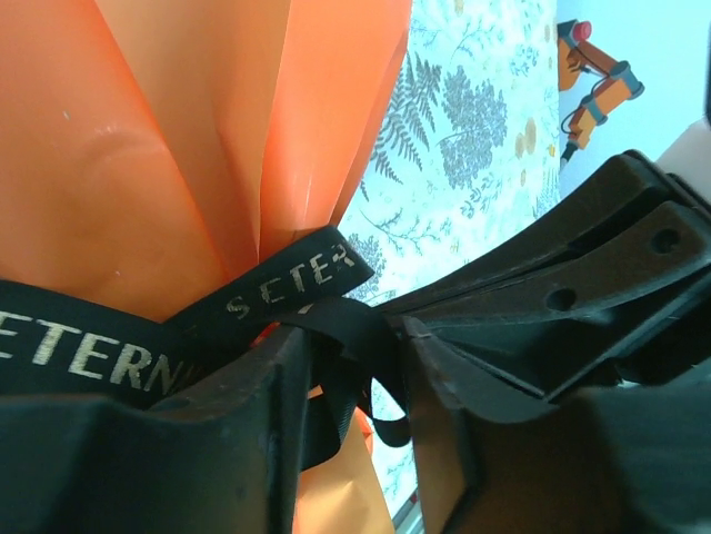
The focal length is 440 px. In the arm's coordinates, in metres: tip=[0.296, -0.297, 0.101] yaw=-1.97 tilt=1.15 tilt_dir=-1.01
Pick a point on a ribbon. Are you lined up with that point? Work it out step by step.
Ribbon: pixel (289, 285)
Going straight down, the gripper lands at: (354, 322)
Offset right in the image ≈ -0.021 m
Offset up in the image ≈ 0.013 m
Image right, in the arm's axes = (cos(yaw), sin(yaw)) = (cos(-1.97), sin(-1.97)) = (-0.389, -0.921)
Image up, in the arm's axes = (-sin(yaw), cos(yaw)) = (0.921, -0.389)
Move = offset right · image right + offset up · image up = -0.021 · (-0.389, -0.921) + 0.013 · (0.921, -0.389) = (0.020, 0.014) m
New position = tip + move = (0.296, -0.297) + (0.020, 0.014) = (0.316, -0.283) m
Distance to move = √(0.020² + 0.014²) = 0.024 m
Lined up (within 0.02 m)? 0.024 ≥ 0.02, so no
